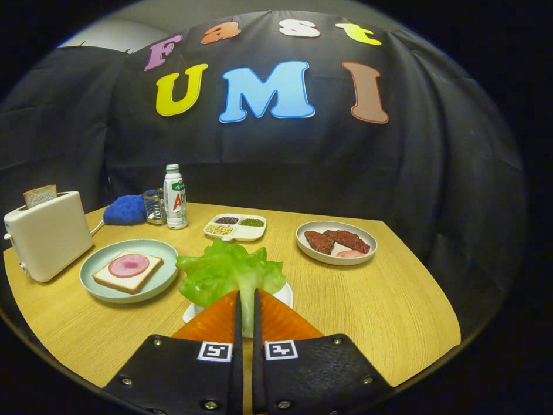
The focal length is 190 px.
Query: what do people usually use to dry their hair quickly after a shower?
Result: A hair dryer
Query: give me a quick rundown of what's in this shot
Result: A gripper is holding a piece of leafy lettuce over a wooden table set with a toaster, a bottle and several dishes of food. One plate has bread with a round pink slice on it, and another has dark reddish-brown pieces. Behind the table is a black cloth backdrop with colorful letters on it.
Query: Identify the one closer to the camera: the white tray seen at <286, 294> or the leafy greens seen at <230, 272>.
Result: the leafy greens
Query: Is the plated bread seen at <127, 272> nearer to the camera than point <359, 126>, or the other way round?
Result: the plated bread seen at <127, 272>
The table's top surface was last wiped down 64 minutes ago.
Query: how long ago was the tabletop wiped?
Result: 64 minutes ago
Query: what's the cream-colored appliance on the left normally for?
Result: It's a toaster, used for browning slices of bread.
